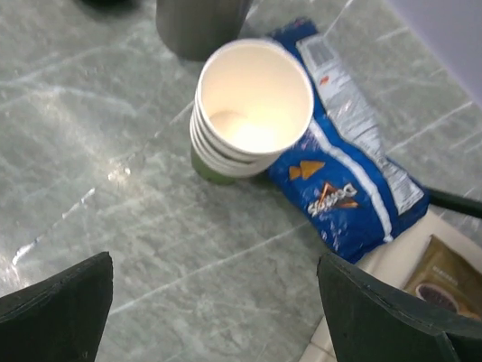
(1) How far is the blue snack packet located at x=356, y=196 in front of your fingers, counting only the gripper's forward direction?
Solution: approximately 18.9 cm
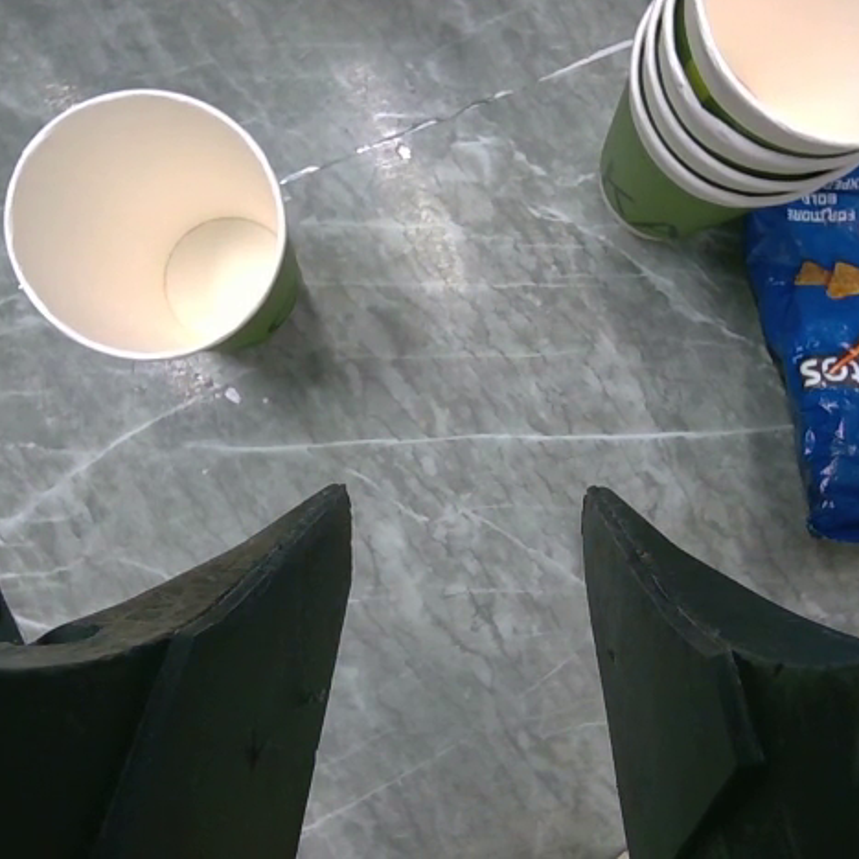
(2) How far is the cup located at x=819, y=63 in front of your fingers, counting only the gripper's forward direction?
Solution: approximately 12.5 cm
